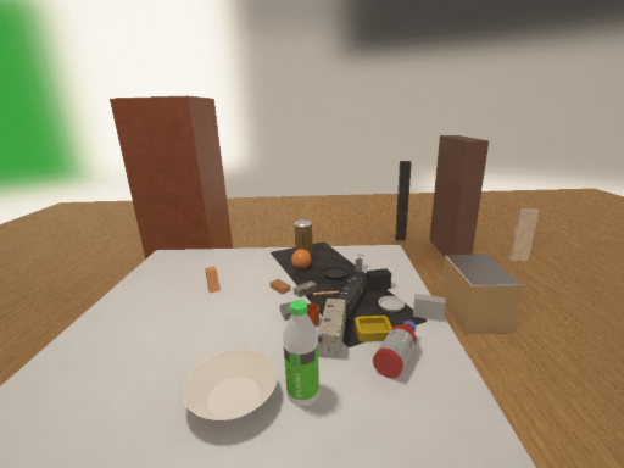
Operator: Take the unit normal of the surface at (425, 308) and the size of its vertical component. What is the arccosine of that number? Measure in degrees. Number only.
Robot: 90
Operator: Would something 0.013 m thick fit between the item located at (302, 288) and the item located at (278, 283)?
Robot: Yes.
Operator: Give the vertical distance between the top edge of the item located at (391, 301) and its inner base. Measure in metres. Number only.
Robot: 0.010
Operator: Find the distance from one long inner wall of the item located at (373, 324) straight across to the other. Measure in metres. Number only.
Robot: 0.050
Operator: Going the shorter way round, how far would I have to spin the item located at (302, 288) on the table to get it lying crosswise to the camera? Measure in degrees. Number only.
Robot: 40
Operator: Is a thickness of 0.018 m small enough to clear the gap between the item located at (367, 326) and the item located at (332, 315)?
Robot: Yes.
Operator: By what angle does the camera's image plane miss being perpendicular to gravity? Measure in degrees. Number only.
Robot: 70
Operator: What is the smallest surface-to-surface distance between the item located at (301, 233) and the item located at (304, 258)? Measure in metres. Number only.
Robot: 0.065
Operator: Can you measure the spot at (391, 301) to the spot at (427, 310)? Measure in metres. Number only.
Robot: 0.109
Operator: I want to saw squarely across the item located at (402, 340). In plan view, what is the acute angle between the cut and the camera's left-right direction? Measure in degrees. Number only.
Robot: 34
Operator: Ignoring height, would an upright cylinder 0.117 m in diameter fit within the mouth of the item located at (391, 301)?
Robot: No.
